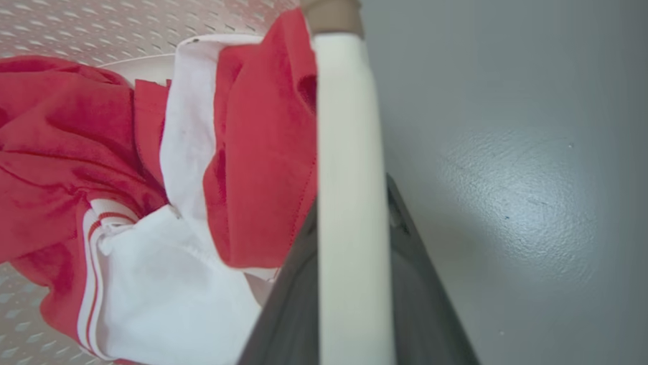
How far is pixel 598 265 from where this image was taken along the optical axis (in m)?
0.190

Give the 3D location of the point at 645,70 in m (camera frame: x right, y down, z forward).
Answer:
(0.182, -0.063, 0.178)

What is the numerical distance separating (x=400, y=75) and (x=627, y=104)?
13.2 cm

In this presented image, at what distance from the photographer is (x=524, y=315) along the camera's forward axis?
0.205 meters

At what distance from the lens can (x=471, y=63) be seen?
0.695 ft

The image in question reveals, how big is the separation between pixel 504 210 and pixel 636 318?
3.49 inches

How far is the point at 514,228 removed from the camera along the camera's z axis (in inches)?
8.12

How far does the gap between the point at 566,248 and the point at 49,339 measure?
32.0 centimetres

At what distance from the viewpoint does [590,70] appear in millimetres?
188

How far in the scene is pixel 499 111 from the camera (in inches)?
8.16

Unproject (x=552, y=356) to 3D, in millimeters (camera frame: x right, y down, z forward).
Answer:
(133, 101, 201)

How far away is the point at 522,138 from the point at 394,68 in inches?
3.58

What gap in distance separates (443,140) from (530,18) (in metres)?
0.092

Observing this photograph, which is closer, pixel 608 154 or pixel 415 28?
pixel 608 154

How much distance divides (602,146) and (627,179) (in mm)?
22

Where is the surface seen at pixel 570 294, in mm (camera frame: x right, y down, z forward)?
(142, 64, 196)

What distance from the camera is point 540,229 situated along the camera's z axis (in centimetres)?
20.1

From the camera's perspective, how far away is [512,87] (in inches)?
8.04

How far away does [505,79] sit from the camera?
0.205 meters
